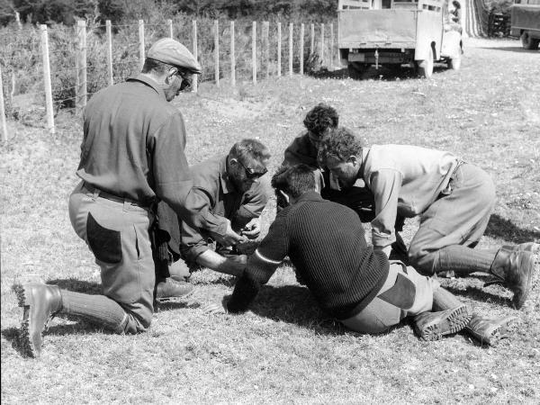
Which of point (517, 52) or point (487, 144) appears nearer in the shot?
point (487, 144)

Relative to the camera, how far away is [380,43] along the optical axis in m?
16.8

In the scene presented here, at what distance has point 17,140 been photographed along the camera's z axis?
1009 centimetres

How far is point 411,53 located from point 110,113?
44.8 feet

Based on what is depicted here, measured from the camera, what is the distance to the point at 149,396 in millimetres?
3898

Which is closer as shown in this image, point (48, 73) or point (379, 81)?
point (48, 73)

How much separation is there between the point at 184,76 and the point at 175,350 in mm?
1686

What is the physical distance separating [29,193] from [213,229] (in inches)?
159

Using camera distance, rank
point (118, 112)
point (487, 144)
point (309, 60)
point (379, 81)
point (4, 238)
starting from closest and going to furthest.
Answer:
1. point (118, 112)
2. point (4, 238)
3. point (487, 144)
4. point (379, 81)
5. point (309, 60)

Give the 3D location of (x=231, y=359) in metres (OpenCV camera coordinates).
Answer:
(-0.23, 0.94, 4.36)

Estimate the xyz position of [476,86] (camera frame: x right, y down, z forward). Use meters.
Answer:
(4.35, -2.43, 15.28)

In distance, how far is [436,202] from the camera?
17.7 ft

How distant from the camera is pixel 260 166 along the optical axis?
5199mm

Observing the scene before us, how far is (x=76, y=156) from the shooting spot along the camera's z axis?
9930mm

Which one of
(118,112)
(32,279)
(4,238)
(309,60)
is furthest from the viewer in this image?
(309,60)

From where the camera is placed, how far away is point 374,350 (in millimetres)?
4477

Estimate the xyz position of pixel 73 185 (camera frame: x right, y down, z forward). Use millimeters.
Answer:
(-2328, -197, 8594)

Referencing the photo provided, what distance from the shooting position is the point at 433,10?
1841 cm

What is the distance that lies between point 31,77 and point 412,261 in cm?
809

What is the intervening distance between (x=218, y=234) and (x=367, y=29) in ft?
42.4

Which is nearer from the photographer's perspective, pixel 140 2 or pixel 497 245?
pixel 497 245

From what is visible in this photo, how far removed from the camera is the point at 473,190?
5359 millimetres

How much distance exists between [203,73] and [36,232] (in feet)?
31.7
